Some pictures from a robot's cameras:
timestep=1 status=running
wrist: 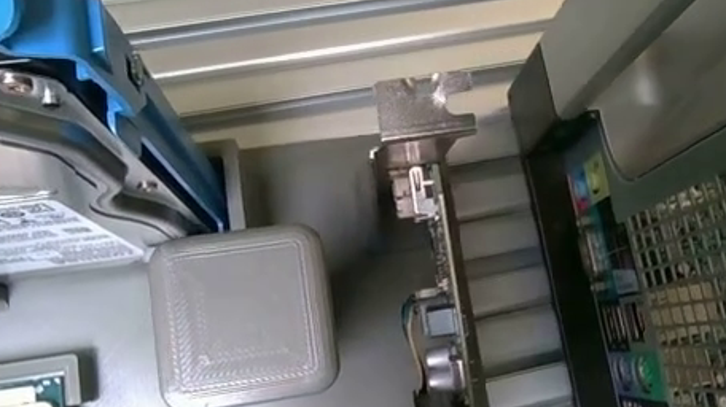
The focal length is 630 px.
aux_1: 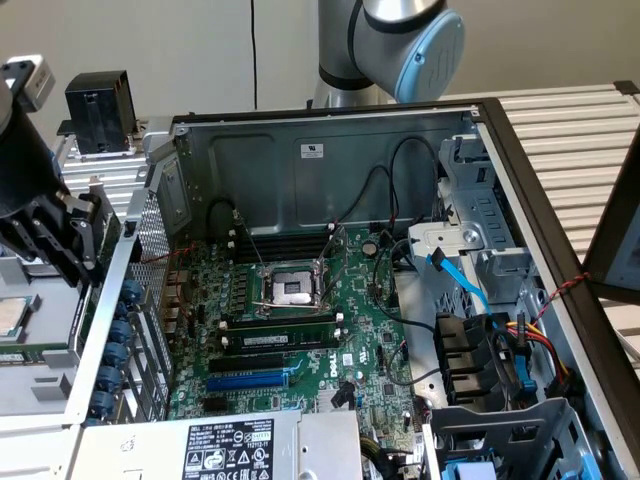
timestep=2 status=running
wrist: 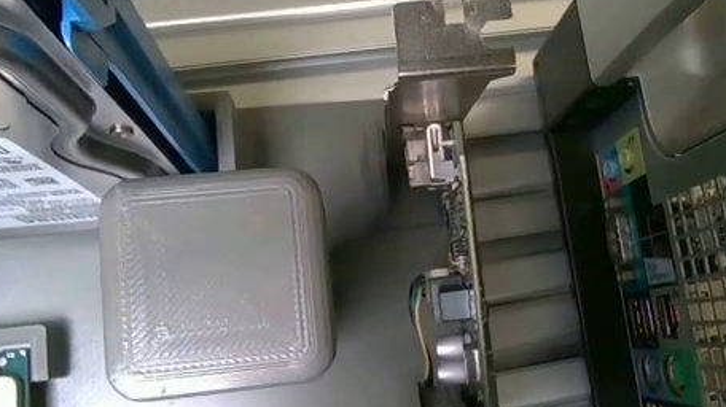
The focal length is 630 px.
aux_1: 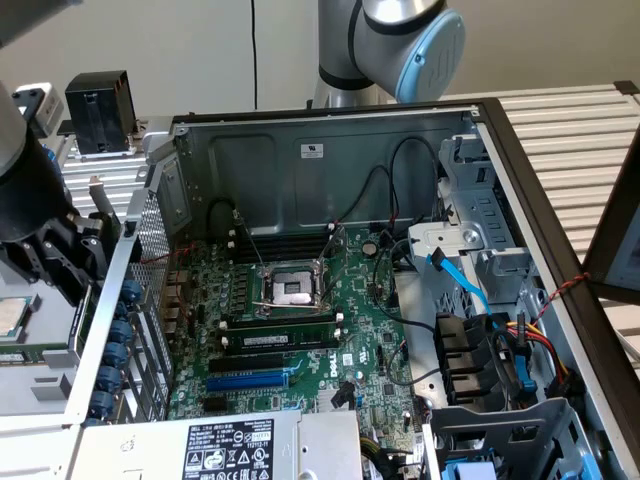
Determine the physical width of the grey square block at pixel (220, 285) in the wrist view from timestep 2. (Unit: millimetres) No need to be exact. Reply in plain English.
I'd put it at 29 millimeters.

